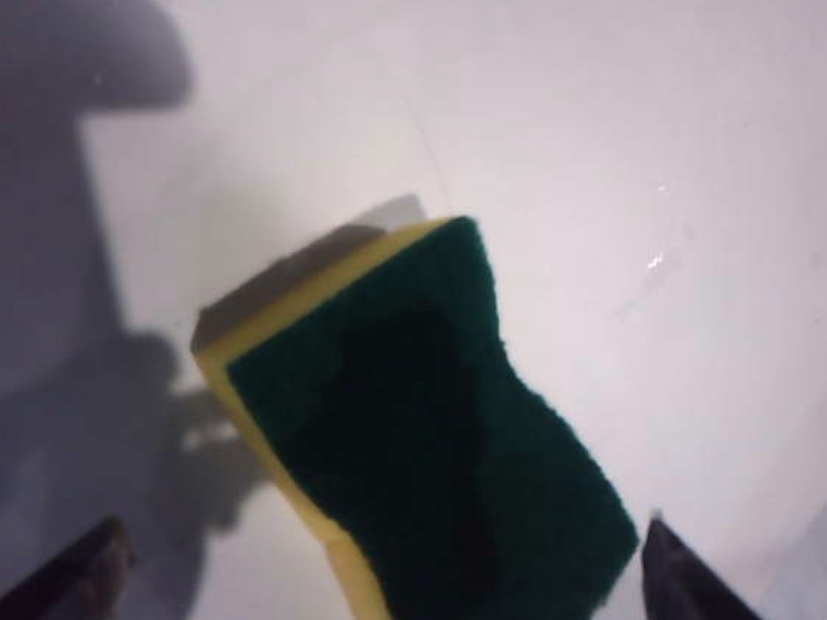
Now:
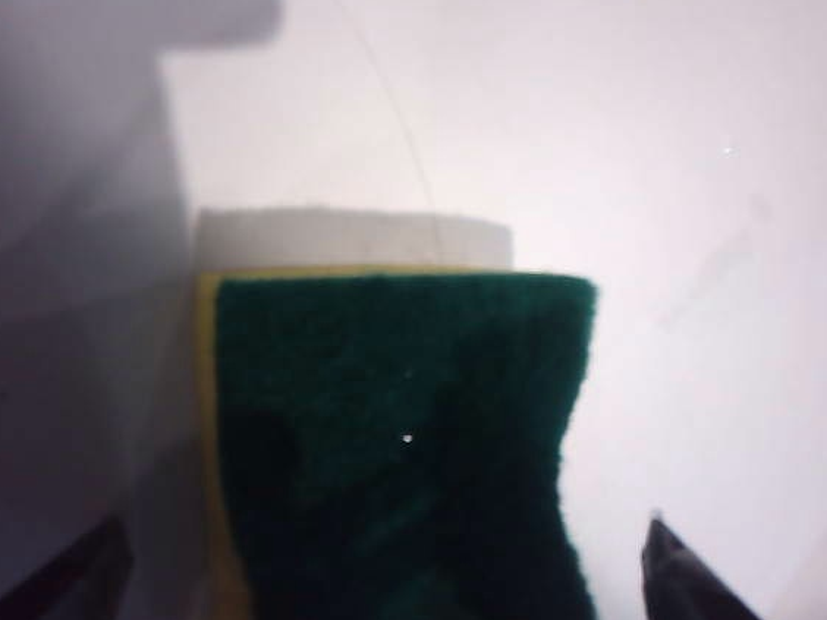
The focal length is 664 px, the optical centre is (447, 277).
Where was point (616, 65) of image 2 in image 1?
[579, 131]
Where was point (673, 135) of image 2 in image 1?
[622, 182]
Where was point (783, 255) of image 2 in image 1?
[708, 275]
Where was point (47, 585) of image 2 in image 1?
on the gripper
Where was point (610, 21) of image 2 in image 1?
[574, 100]
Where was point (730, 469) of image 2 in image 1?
[676, 436]
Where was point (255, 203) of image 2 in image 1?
[342, 214]
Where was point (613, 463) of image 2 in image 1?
[588, 421]
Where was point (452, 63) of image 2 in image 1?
[467, 126]
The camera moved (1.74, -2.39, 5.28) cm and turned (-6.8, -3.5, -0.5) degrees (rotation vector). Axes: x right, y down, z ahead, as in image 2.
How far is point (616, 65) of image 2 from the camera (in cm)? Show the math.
Same point in image 1: (579, 131)
Lens distortion: small
With the camera's turn undone = (579, 131) rotated by (6.8, 3.5, 0.5) degrees = (629, 44)
Disparity in y = 44 - 65 = -21 px
Pixels from centre = 44 - 277 = -233 px
Depth = (focal length × move down - pixels from centre × move ahead) / disparity = (664 × (-2.39) - (-233) × 5.28) / (-21) = (-1586.96 - (-1230.24)) / (-21) = -356.72 / (-21) = 17.0 cm
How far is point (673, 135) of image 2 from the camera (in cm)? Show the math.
Same point in image 1: (622, 182)
Lens distortion: small
With the camera's turn undone = (622, 182) rotated by (6.8, 3.5, 0.5) degrees = (672, 99)
Disparity in y = 99 - 135 = -36 px
Pixels from centre = 99 - 277 = -178 px
Depth = (focal length × move down - pixels from centre × move ahead) / disparity = (664 × (-2.39) - (-178) × 5.28) / (-36) = (-1586.96 - (-939.84)) / (-36) = -647.12 / (-36) = 18.0 cm
